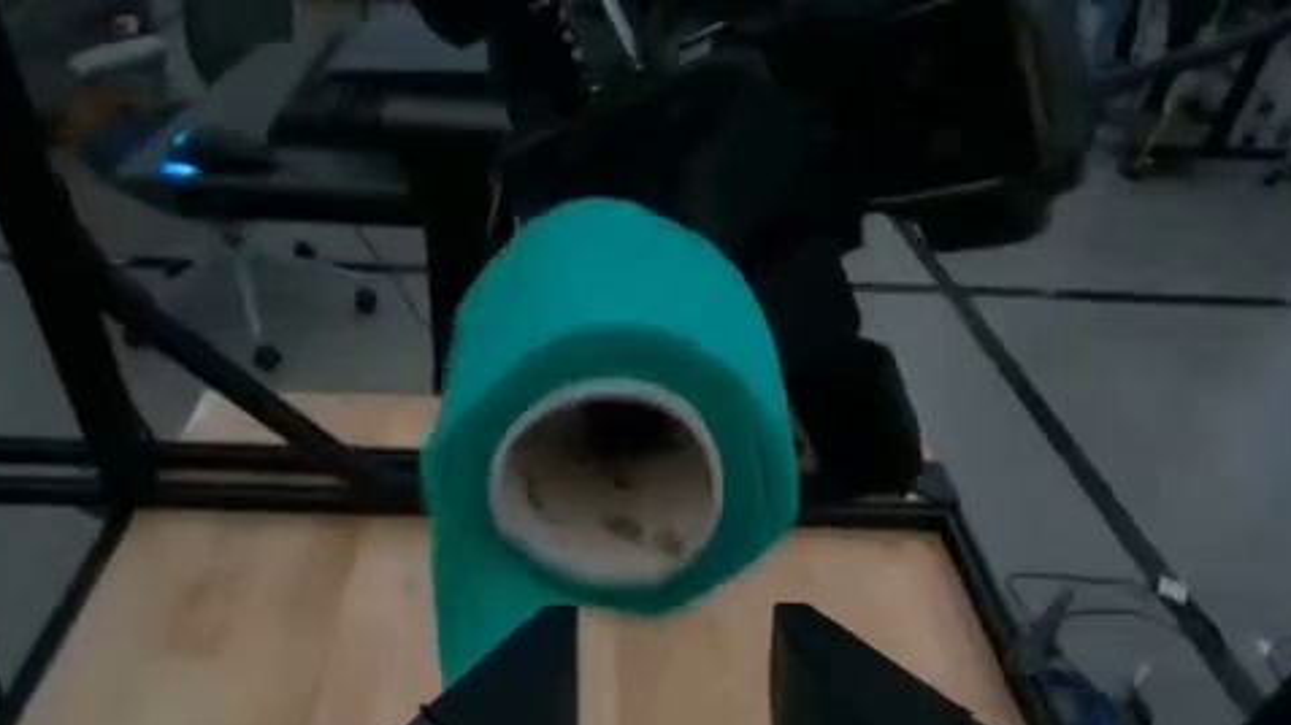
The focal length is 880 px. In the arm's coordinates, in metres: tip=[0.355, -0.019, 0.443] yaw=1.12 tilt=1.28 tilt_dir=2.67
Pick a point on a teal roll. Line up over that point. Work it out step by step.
Teal roll: pixel (610, 315)
Going straight down, the gripper lands: below the image
Gap right in the image ≈ -0.008 m
Gap up in the image ≈ 0.028 m
Image right, in the arm's axes = (cos(yaw), sin(yaw)) = (cos(1.12), sin(1.12)) = (0.436, 0.900)
Image up, in the arm's axes = (-sin(yaw), cos(yaw)) = (-0.900, 0.436)
Move = gap right · image right + gap up · image up = -0.008 · (0.436, 0.900) + 0.028 · (-0.900, 0.436) = (-0.029, 0.005) m
Goal = tip + move = (0.355, -0.019) + (-0.029, 0.005) = (0.326, -0.014) m
Length of the move = √((-0.029)² + 0.005²) = 0.029 m
Lined up before the move (within 0.02 m)? 0.029 ≥ 0.02, so no
